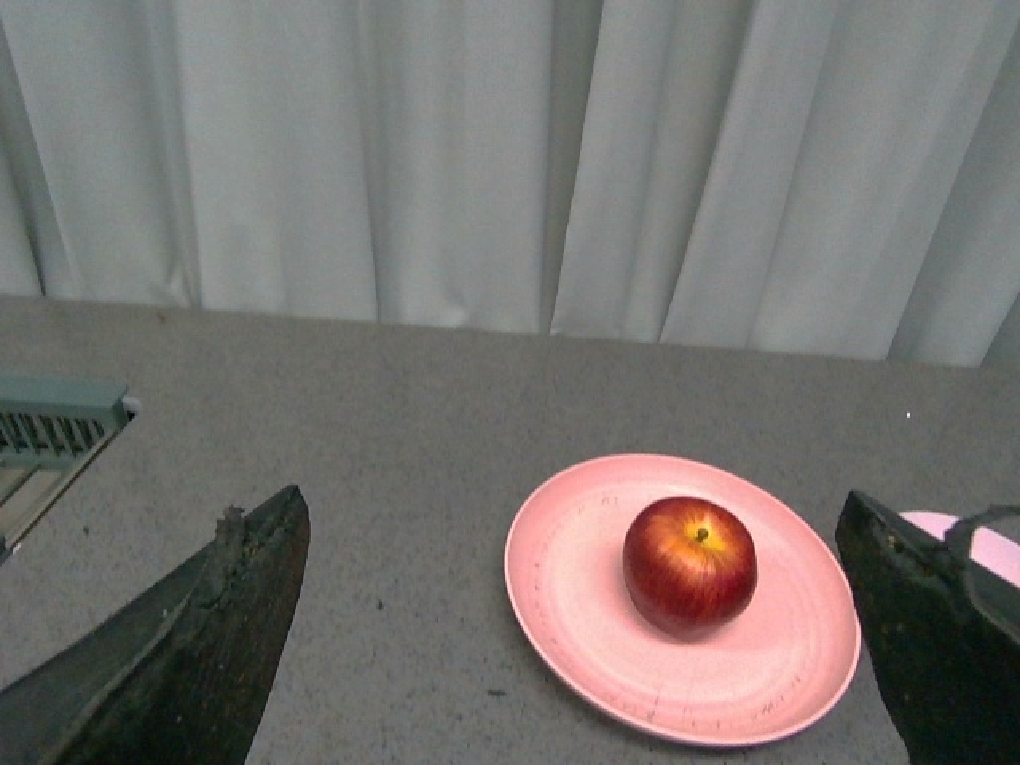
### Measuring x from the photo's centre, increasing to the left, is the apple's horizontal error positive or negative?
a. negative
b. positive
a. negative

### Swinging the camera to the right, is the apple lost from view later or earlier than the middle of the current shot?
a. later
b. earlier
a. later

